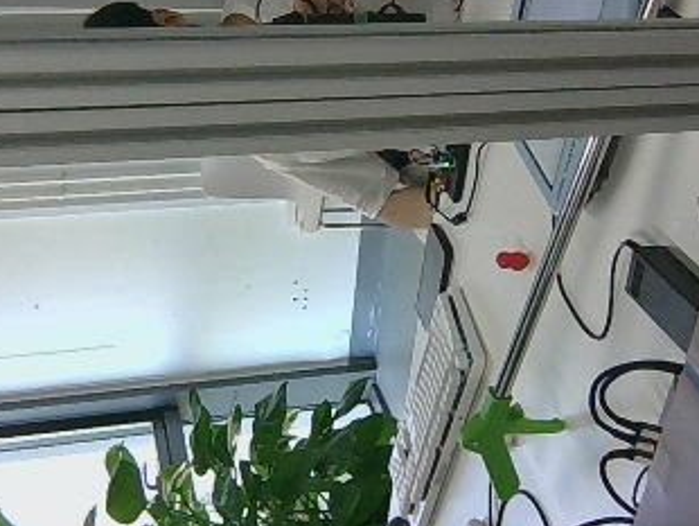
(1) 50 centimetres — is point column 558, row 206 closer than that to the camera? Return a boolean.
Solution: False
